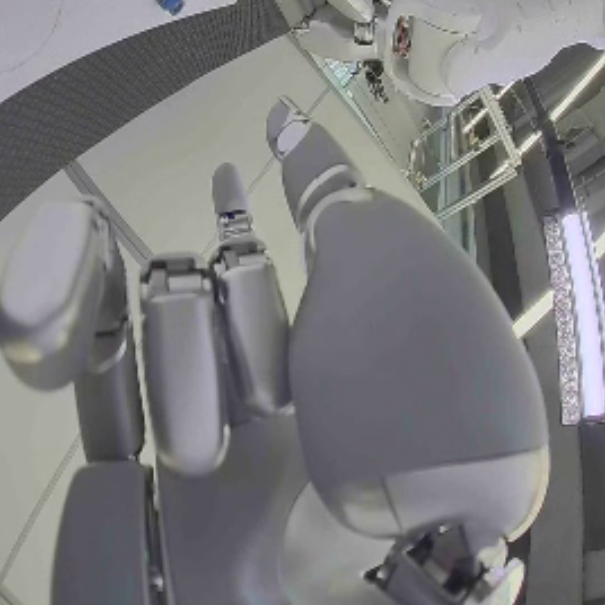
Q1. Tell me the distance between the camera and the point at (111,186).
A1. 0.755m.

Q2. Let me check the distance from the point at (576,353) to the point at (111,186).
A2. 1.185m.

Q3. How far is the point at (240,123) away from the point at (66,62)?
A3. 0.990m.

